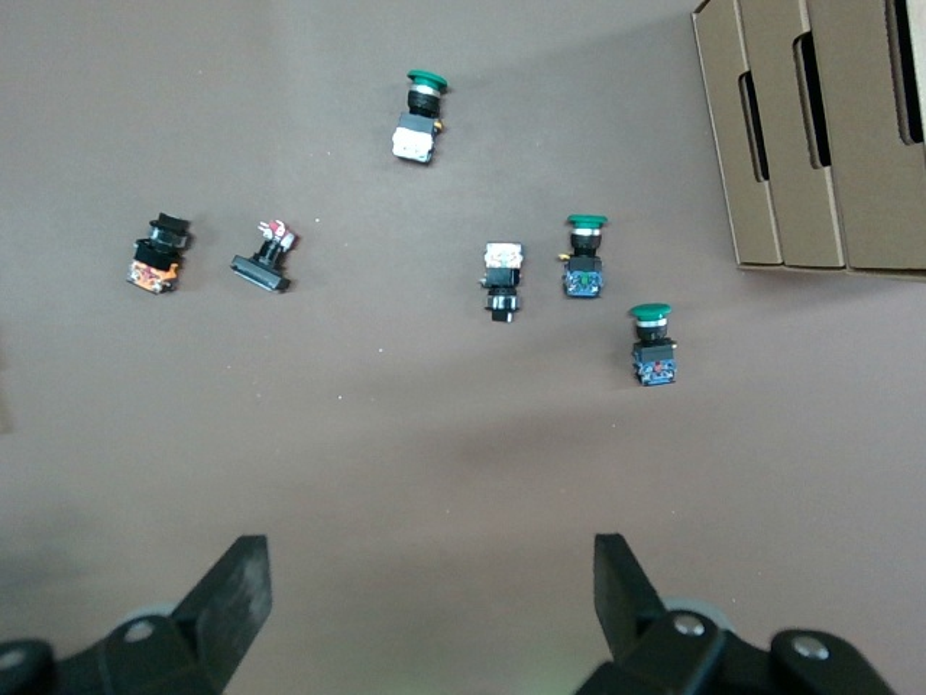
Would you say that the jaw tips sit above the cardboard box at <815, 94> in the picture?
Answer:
no
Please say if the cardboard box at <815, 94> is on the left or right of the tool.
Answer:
right
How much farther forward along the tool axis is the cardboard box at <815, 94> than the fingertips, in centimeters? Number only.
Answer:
23.6
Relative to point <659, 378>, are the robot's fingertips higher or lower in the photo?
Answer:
lower
